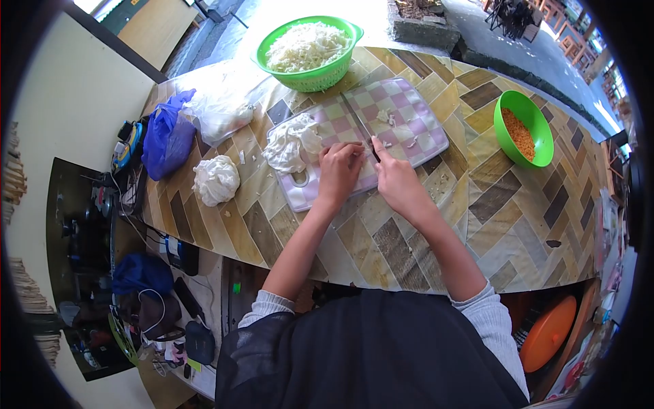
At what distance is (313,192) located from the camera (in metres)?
0.405

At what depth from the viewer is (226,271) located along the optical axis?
25.81 inches

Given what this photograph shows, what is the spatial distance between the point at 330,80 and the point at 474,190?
1.264ft

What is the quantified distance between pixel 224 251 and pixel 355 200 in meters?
0.312

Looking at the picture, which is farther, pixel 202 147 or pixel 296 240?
pixel 202 147

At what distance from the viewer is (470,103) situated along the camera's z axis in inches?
15.40

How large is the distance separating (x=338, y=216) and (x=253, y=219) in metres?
0.181

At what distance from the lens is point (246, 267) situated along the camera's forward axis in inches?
30.59

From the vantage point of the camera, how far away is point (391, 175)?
297 mm

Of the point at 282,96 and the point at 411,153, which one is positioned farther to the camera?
the point at 282,96

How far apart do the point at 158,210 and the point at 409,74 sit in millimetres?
808

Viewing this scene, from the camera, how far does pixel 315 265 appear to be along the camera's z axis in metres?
0.392

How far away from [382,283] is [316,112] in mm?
378

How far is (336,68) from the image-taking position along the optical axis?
1.177 ft

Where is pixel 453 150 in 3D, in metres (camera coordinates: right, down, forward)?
(0.277, -0.103, 0.382)

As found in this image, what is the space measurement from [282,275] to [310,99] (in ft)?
1.270

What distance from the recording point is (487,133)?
1.222ft

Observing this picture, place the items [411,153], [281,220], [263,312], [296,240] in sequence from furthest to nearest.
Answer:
[281,220], [411,153], [296,240], [263,312]

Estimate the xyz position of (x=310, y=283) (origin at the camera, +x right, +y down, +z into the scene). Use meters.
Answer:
(-0.027, 0.167, 0.389)

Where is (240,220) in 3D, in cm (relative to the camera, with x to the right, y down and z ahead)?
(-18.8, 4.8, 43.8)

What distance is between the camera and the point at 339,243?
392mm

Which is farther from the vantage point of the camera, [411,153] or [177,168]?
[177,168]

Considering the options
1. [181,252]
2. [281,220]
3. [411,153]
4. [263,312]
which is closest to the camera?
[263,312]
